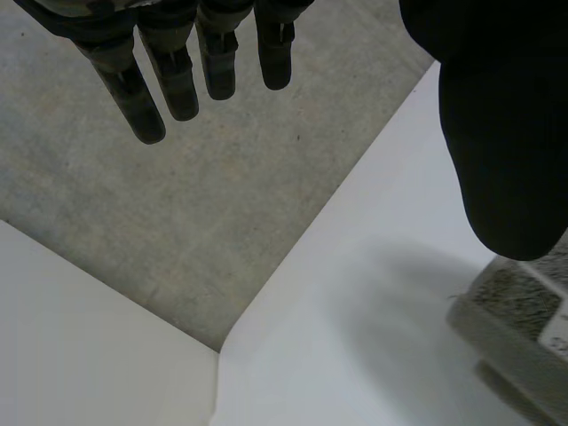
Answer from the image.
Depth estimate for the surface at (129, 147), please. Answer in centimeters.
51.2 cm
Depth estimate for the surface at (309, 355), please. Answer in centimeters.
30.7 cm
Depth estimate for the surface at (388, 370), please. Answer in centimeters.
21.6 cm
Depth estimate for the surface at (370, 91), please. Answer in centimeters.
55.2 cm
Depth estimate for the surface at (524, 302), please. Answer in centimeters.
16.8 cm
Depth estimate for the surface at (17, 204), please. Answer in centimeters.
50.1 cm
